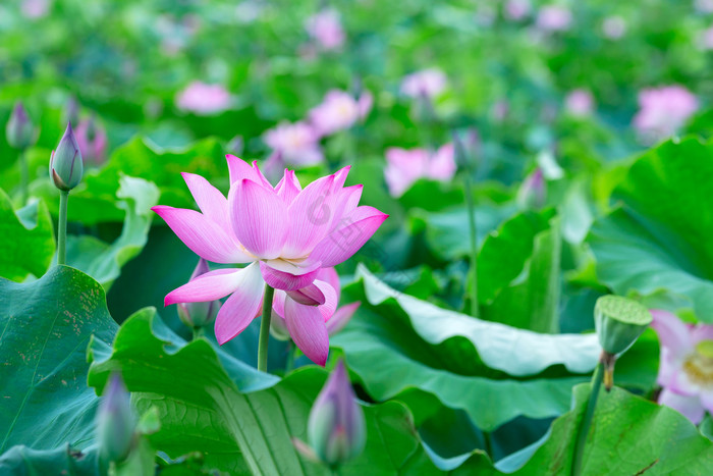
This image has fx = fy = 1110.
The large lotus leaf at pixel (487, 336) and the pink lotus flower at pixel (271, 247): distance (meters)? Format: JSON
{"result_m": 0.42}
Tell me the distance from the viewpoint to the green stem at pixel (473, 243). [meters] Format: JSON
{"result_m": 1.52}
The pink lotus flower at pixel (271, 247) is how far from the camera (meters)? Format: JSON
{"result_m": 0.99}
